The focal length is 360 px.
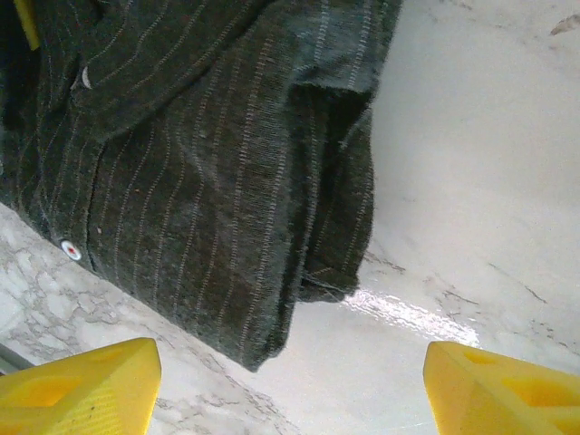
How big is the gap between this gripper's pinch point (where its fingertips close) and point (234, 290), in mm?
39

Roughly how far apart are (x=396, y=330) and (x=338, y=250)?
2.60 inches

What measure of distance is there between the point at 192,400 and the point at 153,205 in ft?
0.55

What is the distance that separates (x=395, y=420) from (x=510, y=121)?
149 mm

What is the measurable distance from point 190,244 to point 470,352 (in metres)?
0.10

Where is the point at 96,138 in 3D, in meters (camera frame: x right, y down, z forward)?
(-0.079, -0.034, 0.145)

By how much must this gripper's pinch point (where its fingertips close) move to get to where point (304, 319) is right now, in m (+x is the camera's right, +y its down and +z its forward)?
(0.007, 0.016, 0.094)

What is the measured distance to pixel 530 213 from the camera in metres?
0.13

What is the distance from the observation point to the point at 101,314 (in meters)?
0.26

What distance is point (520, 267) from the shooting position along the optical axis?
0.14 meters

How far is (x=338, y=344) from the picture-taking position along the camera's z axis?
0.18 m

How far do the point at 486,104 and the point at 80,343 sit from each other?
1.050 ft

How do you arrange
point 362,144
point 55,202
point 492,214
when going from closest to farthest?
1. point 362,144
2. point 492,214
3. point 55,202

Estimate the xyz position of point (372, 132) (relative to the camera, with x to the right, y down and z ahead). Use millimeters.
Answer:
(34, -37, 149)

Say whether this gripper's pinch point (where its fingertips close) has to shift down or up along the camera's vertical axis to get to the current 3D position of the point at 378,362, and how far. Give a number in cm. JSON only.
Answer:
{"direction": "down", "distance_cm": 3.4}

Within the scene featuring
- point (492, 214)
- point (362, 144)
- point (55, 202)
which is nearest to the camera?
point (362, 144)

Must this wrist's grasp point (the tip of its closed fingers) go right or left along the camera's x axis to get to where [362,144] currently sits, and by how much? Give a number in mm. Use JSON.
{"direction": "right", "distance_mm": 23}

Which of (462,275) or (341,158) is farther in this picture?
(462,275)

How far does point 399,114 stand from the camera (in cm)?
14.3

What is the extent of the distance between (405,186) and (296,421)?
0.15 metres

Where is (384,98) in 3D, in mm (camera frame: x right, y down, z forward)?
(38, -49, 144)

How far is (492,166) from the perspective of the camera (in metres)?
0.13

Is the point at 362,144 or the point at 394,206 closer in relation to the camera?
the point at 362,144

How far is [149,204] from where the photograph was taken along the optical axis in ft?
0.45

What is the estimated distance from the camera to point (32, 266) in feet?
0.94

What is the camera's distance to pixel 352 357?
0.595 ft

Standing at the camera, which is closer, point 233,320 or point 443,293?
point 233,320
